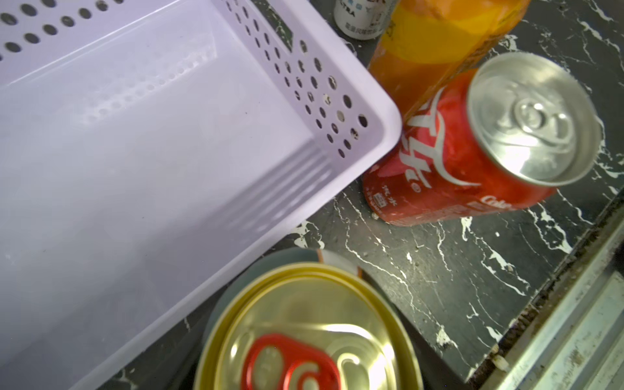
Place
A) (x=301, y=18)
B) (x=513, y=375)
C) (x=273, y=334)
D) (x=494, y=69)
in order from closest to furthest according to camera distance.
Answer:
(x=273, y=334), (x=494, y=69), (x=301, y=18), (x=513, y=375)

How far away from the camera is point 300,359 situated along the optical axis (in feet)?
0.203

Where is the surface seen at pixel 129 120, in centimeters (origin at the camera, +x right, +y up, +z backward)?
(-15.3, 5.7, -18.9)

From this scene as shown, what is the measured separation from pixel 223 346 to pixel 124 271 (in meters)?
0.155

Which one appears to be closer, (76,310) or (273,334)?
(273,334)

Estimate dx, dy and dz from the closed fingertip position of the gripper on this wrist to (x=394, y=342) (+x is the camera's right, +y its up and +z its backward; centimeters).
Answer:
(2.8, 0.7, 2.8)

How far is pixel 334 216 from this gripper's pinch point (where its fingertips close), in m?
0.101

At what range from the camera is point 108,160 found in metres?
0.181

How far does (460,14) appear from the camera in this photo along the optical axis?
122 mm

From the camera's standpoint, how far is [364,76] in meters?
0.141

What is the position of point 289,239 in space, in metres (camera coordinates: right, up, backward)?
(-0.013, -0.038, -0.180)

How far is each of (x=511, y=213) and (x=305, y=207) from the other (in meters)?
0.208

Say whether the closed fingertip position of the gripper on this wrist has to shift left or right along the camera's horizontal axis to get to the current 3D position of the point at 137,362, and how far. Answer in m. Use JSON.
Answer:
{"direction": "left", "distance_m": 0.115}

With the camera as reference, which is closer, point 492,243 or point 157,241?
point 157,241

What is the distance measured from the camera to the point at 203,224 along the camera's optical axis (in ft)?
0.584

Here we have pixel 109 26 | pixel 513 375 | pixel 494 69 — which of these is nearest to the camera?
pixel 494 69

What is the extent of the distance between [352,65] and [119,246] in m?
0.212

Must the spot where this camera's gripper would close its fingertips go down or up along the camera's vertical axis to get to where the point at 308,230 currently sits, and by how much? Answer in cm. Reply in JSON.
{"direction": "up", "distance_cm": 1.9}

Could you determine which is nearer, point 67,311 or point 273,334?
point 273,334

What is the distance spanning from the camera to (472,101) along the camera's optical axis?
0.091m

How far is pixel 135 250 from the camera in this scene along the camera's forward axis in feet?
0.555

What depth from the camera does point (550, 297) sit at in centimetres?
18.9

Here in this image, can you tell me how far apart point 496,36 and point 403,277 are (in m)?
0.164

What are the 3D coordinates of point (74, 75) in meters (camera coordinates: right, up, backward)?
(-0.204, 0.096, -0.193)

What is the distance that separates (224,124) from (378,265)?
0.177m

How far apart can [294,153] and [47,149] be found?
0.202 metres

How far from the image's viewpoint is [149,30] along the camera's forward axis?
20.8 centimetres
